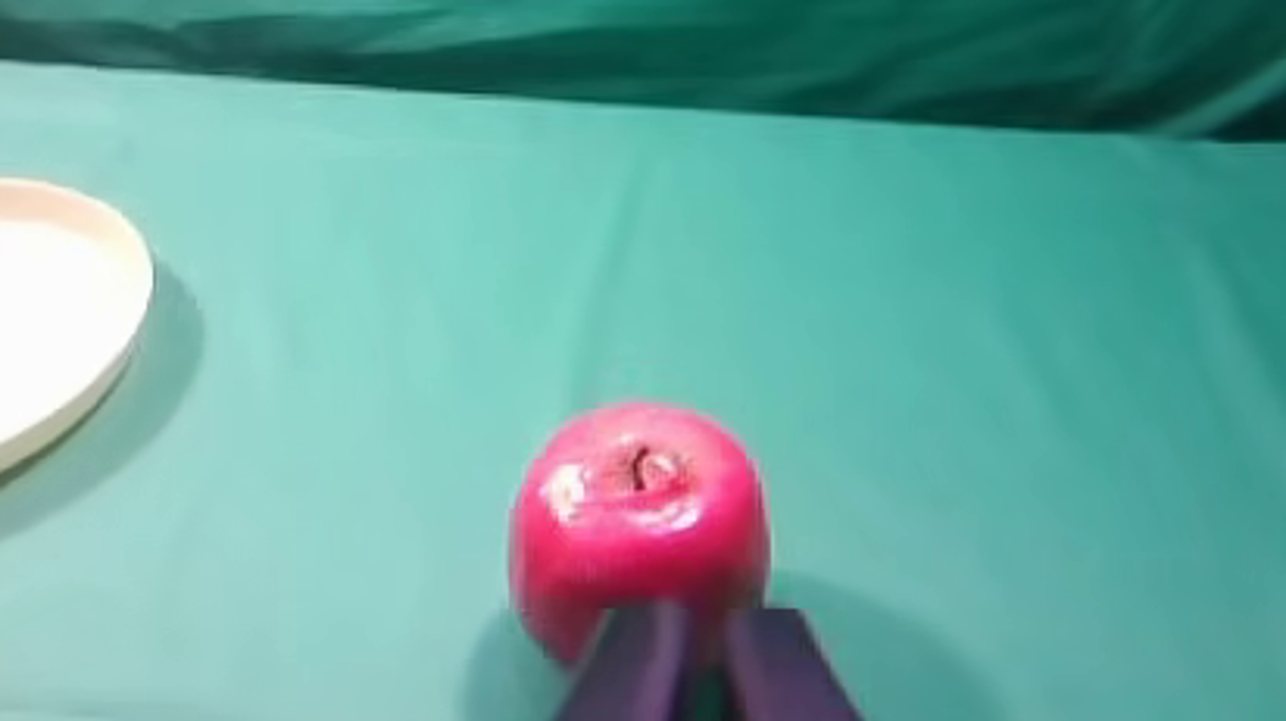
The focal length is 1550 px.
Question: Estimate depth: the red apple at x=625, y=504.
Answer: 16.0 inches

